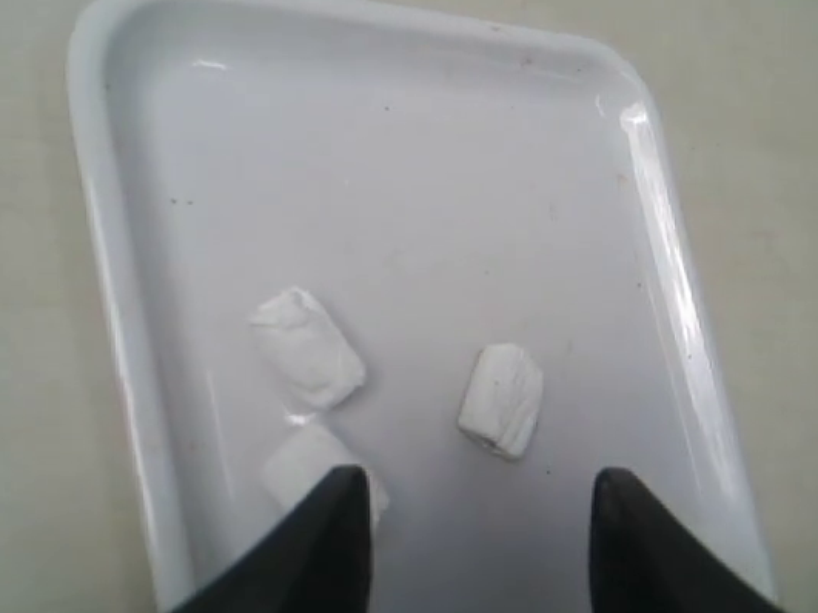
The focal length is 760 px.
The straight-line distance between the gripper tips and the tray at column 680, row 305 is seventeen centimetres.
